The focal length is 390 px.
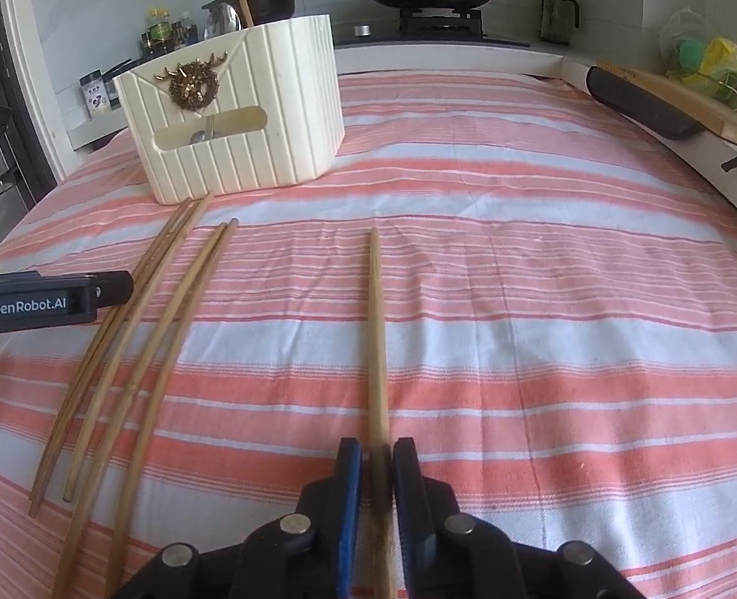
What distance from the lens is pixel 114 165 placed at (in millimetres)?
433

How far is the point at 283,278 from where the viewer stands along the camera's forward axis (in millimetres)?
195

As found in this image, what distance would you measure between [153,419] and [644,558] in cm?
19.4

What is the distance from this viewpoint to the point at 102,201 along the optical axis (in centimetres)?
32.9

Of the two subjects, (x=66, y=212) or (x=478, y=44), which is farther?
(x=478, y=44)

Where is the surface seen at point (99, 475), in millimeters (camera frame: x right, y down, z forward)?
(-112, 68, 117)

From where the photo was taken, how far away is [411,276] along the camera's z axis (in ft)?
0.613

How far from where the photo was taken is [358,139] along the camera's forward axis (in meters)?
0.333

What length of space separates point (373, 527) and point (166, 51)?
4.256ft

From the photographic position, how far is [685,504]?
0.286 ft

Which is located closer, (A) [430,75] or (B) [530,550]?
(B) [530,550]

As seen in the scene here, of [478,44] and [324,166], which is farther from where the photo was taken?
[478,44]

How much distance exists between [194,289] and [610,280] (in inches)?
8.76

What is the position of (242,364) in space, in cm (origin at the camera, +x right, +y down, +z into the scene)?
(-5.4, 2.7, 15.7)

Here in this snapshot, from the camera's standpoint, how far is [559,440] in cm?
11.7

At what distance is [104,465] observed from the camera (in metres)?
0.120

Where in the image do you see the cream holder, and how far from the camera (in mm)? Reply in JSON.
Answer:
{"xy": [238, 121], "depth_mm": 243}

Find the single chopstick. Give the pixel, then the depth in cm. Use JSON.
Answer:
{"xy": [378, 347], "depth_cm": 15.3}

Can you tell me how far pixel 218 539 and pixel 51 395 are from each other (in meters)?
0.139
